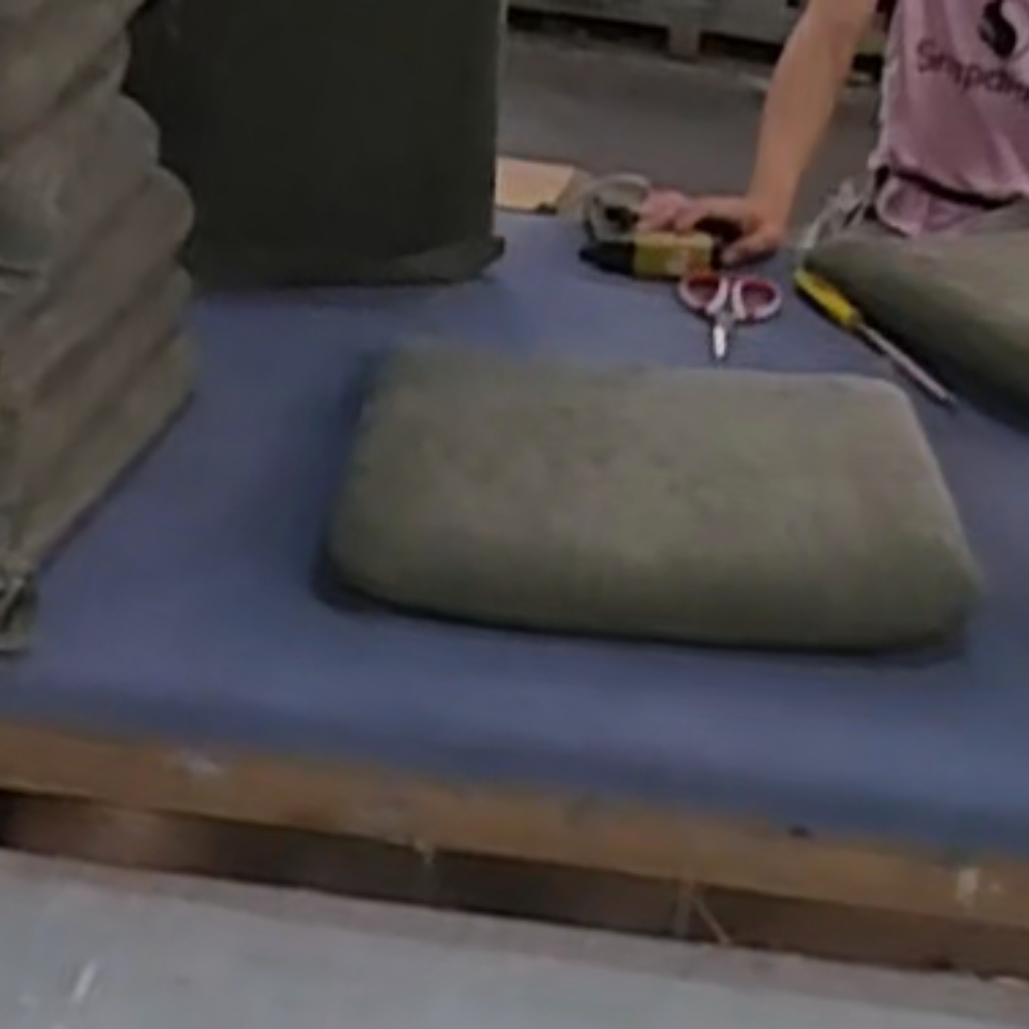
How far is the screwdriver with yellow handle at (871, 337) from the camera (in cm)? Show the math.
Endpoints: (793, 271), (955, 400)
True size ~ 19.7 cm
Size in pixels = sqrt((955 - 793)**2 + (400 - 271)**2) = 207 px
Focal length ~ 1850 px
Depth = focal length * true size / size in pixels = 1850 * 19.7 / 207 = 176.1 cm
